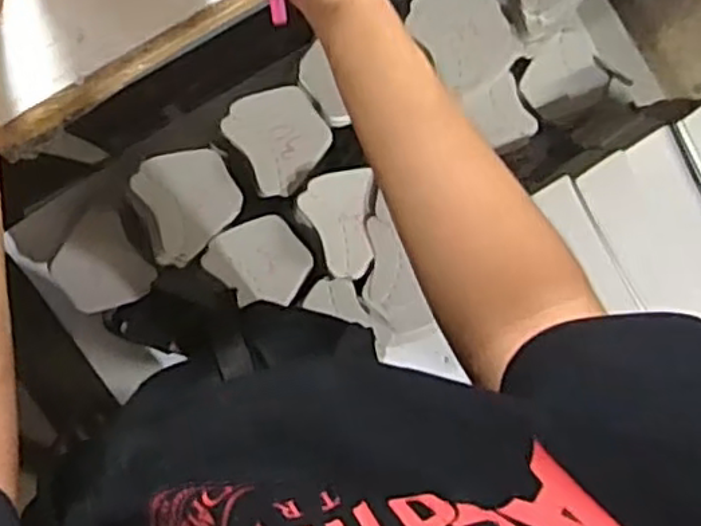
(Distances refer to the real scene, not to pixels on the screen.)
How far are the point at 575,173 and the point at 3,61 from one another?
1.06 metres

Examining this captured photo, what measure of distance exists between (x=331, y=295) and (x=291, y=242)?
105mm

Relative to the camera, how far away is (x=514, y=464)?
0.35 m

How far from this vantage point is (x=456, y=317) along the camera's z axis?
1.553 ft

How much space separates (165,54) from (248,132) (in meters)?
0.65

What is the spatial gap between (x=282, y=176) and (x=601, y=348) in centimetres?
83.7

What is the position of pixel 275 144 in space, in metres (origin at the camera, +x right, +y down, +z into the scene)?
(-0.116, -0.178, 1.204)

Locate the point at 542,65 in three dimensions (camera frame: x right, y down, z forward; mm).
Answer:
(327, -346, 1454)

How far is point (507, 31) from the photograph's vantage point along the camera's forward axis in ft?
4.28

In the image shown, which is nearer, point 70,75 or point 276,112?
point 70,75

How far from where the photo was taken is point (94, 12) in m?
0.54

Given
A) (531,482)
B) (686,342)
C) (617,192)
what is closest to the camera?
(531,482)

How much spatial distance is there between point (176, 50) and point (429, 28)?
750mm

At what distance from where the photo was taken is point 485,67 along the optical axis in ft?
4.26

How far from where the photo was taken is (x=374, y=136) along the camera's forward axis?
0.48 meters

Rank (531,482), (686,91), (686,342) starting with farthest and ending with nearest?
(686,91), (686,342), (531,482)

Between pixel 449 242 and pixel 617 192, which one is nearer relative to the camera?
pixel 449 242

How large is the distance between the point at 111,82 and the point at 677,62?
1.38 metres

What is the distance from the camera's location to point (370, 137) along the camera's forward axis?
48.1 centimetres

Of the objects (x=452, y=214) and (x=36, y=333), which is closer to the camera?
(x=452, y=214)

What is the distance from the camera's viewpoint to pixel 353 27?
456mm

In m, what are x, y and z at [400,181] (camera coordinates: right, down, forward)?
(0.027, -0.047, 0.476)

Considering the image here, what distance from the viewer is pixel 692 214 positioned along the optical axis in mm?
1424
